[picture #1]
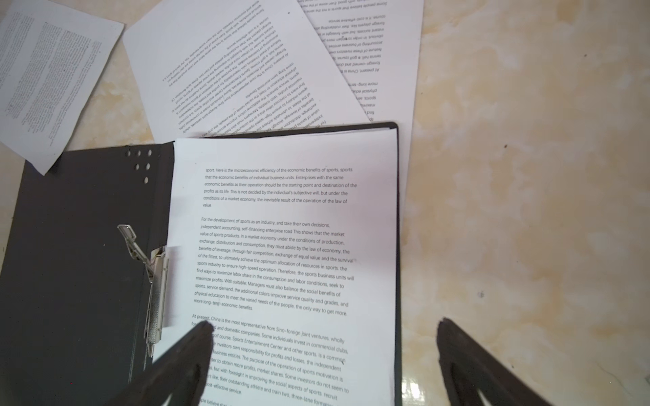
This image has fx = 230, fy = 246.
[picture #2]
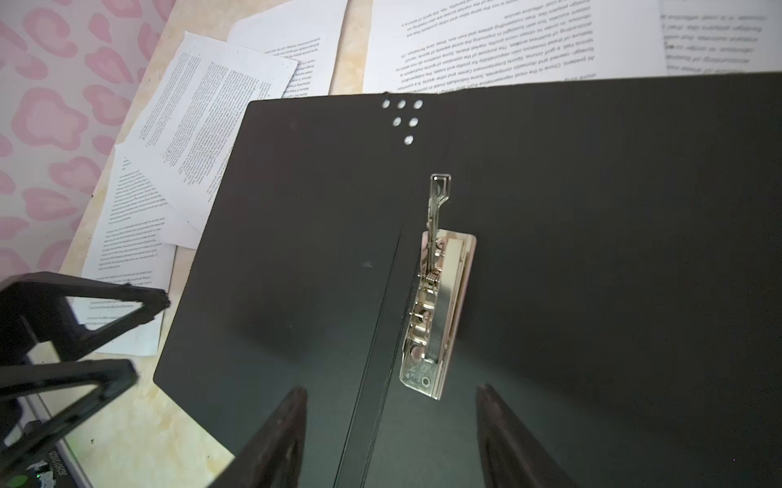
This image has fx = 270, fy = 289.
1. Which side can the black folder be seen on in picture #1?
left
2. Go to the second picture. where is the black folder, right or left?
right
